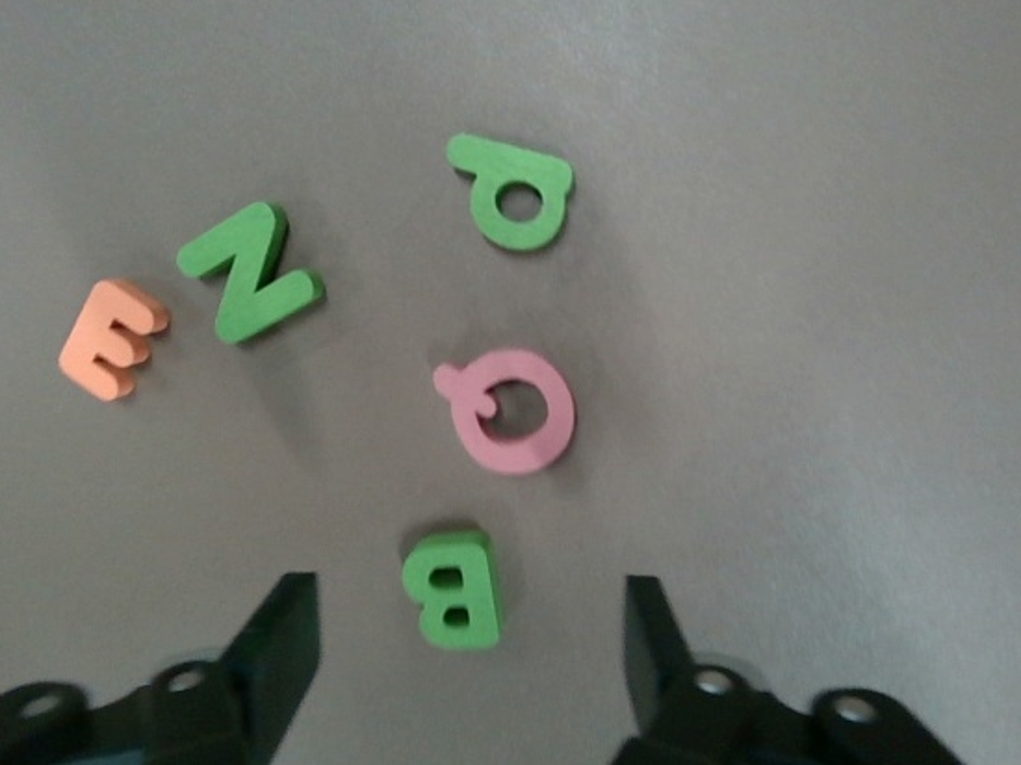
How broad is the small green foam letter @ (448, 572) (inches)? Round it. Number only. 1
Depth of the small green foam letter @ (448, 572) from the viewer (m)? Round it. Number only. 0.20
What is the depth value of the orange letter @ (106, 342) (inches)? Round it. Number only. 8
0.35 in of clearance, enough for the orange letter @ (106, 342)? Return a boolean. false
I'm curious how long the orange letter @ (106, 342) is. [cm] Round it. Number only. 3
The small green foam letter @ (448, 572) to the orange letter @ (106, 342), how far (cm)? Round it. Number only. 12
